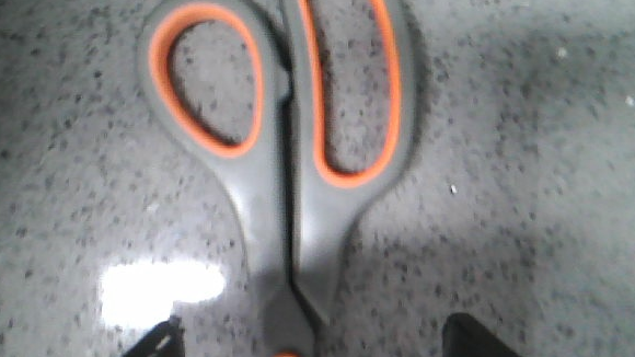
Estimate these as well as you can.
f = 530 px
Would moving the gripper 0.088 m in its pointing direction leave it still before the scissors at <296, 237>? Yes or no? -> no
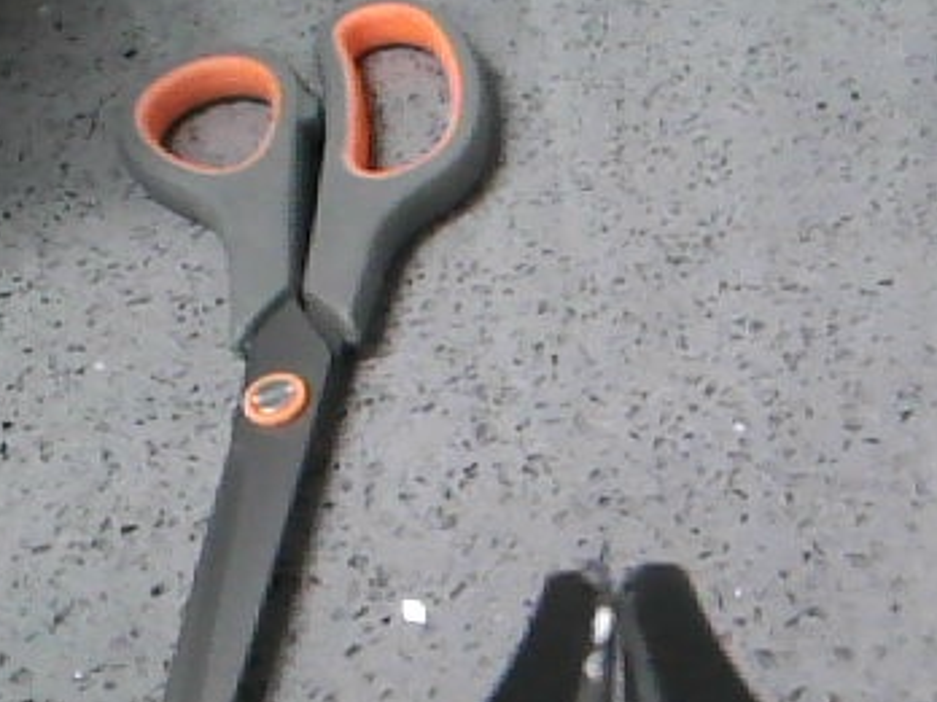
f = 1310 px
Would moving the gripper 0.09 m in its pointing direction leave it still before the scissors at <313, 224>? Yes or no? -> yes
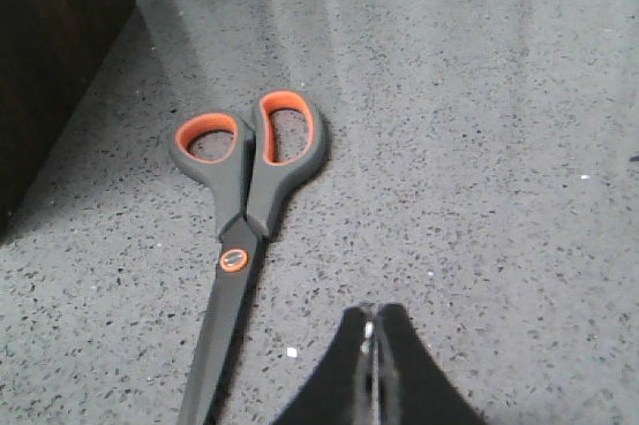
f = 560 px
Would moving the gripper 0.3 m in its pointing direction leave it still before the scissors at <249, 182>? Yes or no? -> no
